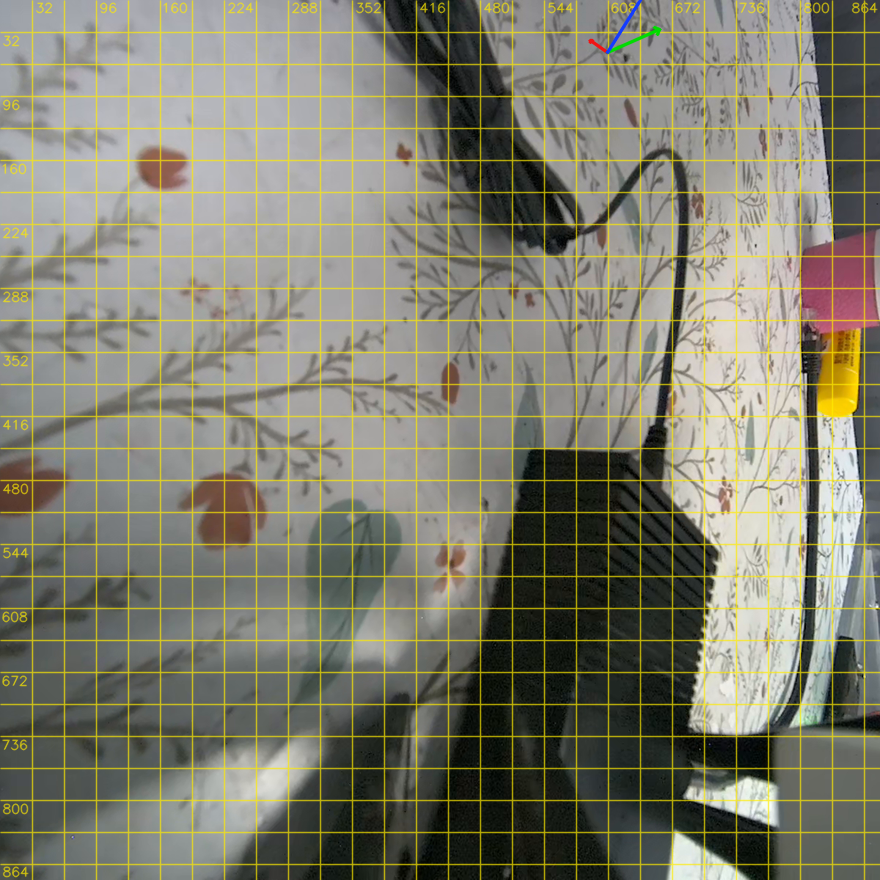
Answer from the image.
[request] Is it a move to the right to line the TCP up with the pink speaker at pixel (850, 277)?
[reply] yes
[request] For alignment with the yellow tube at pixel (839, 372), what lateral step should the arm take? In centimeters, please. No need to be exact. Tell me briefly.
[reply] Maybe 29 cm right.
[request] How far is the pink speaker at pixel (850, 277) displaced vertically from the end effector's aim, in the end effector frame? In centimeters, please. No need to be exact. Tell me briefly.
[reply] That's 3 cm up, gripper frame.
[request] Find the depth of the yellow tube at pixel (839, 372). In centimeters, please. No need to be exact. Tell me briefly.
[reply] It's roughly 37 cm from the lens.
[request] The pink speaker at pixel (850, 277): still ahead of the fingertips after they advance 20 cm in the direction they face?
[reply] yes
